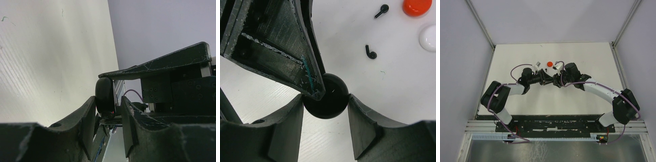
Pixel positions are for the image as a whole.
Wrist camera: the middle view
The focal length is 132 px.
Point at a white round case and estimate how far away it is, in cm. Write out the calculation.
Location: (429, 37)
Edges: (427, 27), (427, 50)
Span in pixels = 50 - 27 = 23 px
Physical span ≈ 4.3 cm
Distance = focal length · physical span / span in pixels = 132 · 4.3 / 23 = 24.7 cm
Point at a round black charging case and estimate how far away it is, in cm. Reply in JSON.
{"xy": [326, 96], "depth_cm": 13.2}
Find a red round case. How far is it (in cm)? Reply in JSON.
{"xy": [416, 6], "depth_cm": 24.9}
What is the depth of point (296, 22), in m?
0.099
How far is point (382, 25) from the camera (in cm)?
26.8
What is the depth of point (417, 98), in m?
0.253
